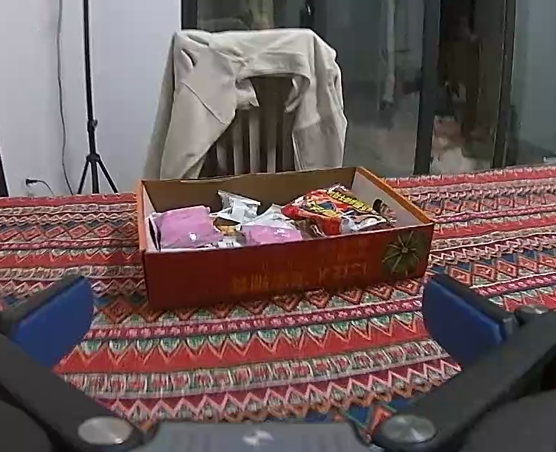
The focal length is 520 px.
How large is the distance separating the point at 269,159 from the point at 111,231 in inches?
35.51

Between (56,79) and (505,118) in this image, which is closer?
(56,79)

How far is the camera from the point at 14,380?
7.1 cm

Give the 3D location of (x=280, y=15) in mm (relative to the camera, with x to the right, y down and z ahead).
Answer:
(13, -922, 2165)

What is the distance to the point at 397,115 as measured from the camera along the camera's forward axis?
2.542 meters

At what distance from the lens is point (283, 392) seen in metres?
0.422

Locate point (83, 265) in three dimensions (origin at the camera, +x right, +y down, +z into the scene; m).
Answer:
(-0.234, 0.053, 0.603)

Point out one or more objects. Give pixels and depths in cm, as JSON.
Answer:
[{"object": "red cardboard box", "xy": [284, 271], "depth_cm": 54.6}, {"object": "red-orange bag", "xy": [337, 209], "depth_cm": 66.1}]

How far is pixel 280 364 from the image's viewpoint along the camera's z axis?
0.458 m

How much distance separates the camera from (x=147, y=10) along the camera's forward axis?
1818 millimetres

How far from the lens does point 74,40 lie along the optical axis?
1724 millimetres

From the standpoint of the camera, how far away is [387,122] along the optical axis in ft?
8.651

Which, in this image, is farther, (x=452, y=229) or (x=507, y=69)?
(x=507, y=69)

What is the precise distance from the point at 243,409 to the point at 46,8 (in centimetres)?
169.8

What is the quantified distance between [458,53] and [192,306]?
3090 mm

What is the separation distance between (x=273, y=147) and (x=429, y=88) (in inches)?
46.50

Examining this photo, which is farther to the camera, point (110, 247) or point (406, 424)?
point (110, 247)

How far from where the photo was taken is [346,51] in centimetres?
252.8
